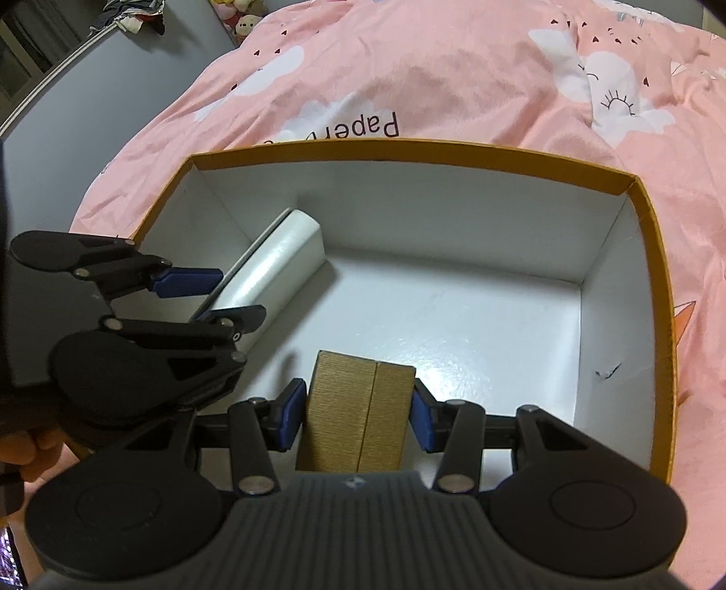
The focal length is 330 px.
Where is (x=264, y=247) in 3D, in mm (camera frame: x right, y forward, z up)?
(-62, 222, 40)

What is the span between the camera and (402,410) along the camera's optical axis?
0.428 ft

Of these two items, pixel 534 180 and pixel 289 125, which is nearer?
pixel 534 180

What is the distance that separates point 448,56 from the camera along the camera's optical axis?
24.2 centimetres

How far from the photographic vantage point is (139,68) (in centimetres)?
102.7

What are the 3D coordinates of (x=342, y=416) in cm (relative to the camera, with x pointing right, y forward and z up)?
(-0.5, 13.0, -4.3)

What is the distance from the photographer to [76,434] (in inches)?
3.05

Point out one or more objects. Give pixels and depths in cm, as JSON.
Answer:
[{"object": "pink bed", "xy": [454, 68], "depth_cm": 24.2}, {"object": "brown box", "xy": [359, 409], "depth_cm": 13.1}, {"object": "open carton", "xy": [638, 191], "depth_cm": 11.7}]

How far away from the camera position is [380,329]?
0.25 meters

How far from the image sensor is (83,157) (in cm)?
94.6

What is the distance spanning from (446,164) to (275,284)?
13.5 cm

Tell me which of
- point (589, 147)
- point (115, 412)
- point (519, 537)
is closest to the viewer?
point (519, 537)

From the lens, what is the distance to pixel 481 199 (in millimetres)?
183

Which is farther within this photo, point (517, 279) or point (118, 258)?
point (517, 279)

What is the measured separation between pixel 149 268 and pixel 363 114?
247 mm

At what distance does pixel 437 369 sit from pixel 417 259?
8.6cm

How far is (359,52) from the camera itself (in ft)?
0.95
